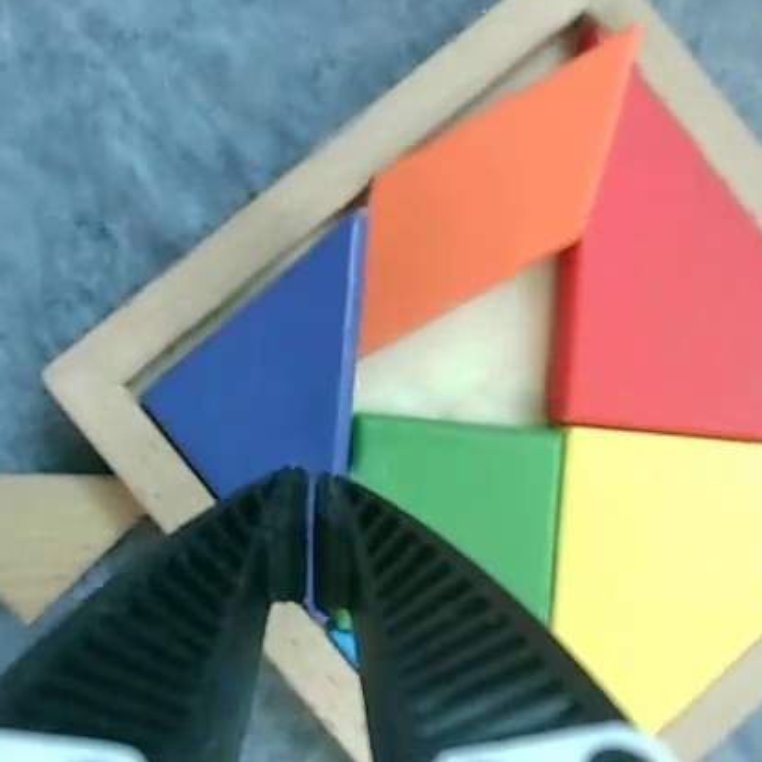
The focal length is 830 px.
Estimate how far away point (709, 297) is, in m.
0.146
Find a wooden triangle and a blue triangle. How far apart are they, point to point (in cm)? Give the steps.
Wooden triangle: at (19, 529), depth ~ 14.1 cm
Blue triangle: at (273, 376), depth ~ 13.5 cm
Offset across the image ~ 5.1 cm
Depth offset = 14.1 - 13.5 = 0.6 cm
Total distance = sqrt(offset across the image**2 + depth offset**2) = sqrt(5.1**2 + 0.6**2) = 5.1 cm
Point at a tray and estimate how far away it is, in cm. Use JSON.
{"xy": [300, 179], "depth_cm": 14.0}
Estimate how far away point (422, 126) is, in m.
0.143
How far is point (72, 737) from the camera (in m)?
0.076
